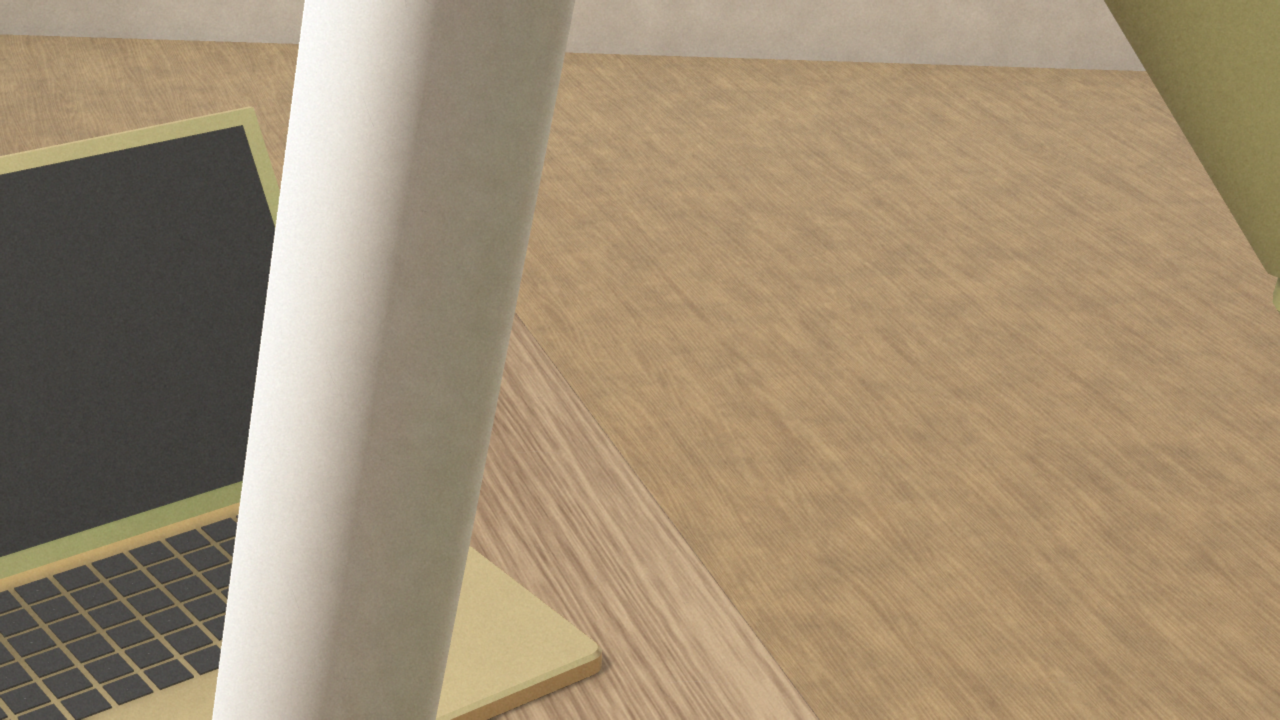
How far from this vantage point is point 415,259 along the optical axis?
13.97 inches

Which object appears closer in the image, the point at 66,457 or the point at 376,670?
the point at 376,670

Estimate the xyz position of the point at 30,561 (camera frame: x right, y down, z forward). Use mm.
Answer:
(-287, 95, 952)

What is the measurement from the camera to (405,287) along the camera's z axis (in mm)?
357

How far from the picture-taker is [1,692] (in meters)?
0.864

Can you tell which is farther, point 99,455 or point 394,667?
point 99,455

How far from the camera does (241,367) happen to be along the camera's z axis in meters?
1.025

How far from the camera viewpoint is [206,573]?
0.951m

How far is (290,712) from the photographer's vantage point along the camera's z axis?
40.2 cm

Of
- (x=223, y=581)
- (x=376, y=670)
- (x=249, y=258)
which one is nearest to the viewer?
(x=376, y=670)

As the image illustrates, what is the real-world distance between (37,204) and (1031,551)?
161.6 cm

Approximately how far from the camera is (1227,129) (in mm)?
340

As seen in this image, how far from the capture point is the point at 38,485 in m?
0.960

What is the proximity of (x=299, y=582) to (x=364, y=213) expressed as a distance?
79mm

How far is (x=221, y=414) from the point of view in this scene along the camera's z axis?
101.5 centimetres

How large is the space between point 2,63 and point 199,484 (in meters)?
3.110

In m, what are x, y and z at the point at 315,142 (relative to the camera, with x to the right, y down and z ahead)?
(-0.056, -0.038, 0.352)

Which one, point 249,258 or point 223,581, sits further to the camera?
point 249,258

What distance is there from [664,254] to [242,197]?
2117mm

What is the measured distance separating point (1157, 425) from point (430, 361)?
2.423 m

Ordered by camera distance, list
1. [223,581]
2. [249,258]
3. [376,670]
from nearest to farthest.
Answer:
[376,670]
[223,581]
[249,258]

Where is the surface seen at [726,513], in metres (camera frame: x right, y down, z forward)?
(0.104, 0.185, 2.437)

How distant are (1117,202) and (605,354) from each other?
1.064 meters
